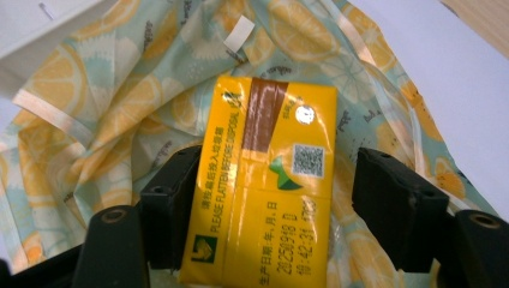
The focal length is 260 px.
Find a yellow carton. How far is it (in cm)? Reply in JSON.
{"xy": [257, 244], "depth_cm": 7.7}
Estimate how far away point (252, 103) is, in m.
0.084
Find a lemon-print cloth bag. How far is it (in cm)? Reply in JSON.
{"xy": [113, 99], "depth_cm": 13.8}
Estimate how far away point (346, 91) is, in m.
0.170
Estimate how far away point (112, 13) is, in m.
0.134
